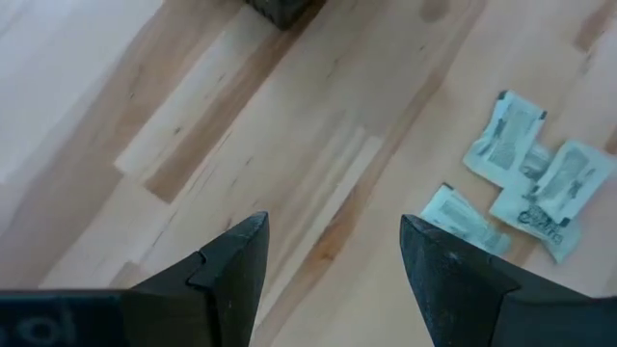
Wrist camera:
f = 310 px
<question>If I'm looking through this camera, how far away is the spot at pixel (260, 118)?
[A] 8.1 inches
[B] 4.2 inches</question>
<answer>A</answer>
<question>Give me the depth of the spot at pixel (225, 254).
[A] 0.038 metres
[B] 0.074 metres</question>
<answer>B</answer>
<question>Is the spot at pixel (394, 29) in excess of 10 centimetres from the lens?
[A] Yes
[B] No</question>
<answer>A</answer>
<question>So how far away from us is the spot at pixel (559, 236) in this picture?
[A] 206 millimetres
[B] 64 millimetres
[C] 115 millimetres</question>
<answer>A</answer>
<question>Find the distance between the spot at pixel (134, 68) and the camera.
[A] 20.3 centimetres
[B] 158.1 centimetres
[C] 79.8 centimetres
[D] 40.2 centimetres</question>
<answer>A</answer>
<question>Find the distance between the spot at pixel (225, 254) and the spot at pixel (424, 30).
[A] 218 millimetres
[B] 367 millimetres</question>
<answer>A</answer>
